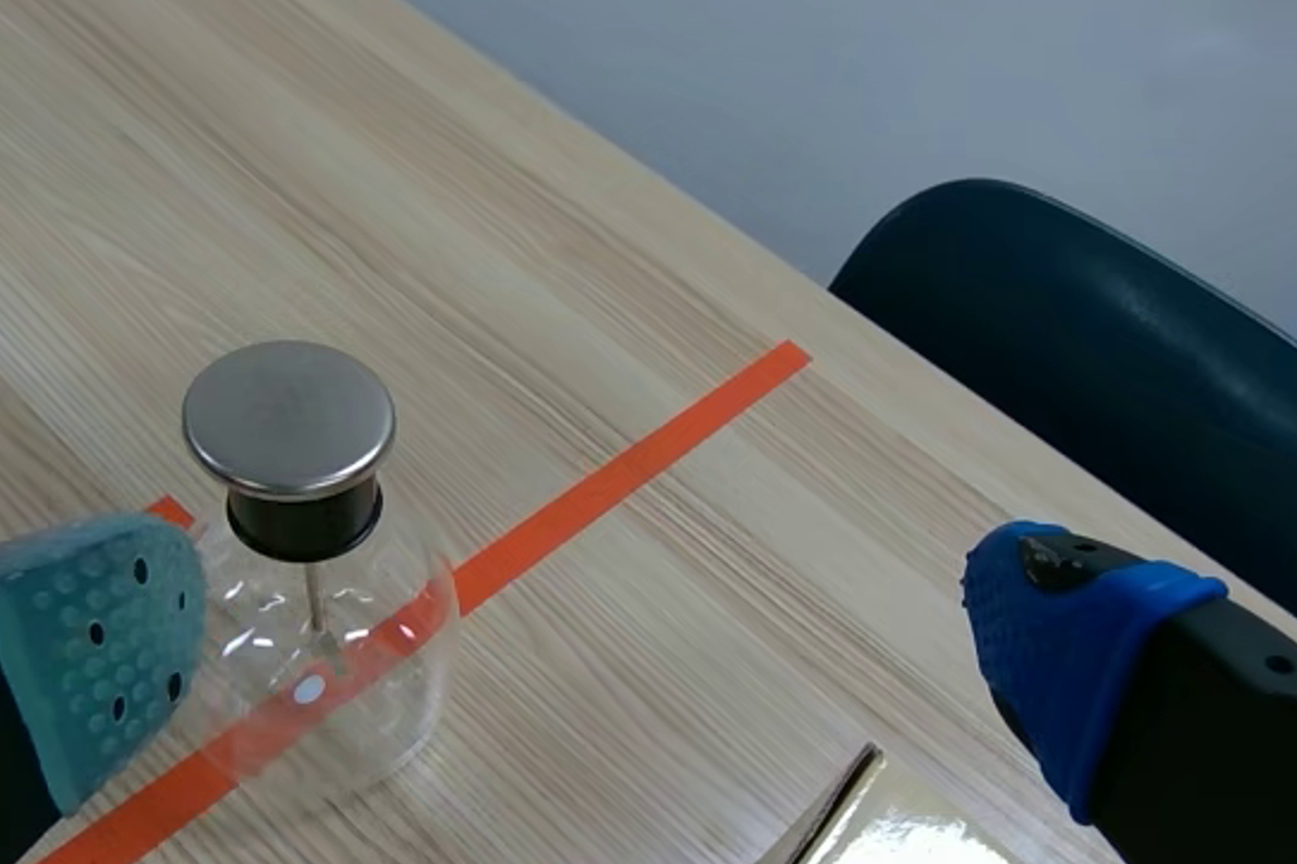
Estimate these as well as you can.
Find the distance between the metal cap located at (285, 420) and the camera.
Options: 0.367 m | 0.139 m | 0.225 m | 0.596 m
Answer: 0.225 m
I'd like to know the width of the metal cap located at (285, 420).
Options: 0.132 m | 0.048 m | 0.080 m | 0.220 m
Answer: 0.048 m
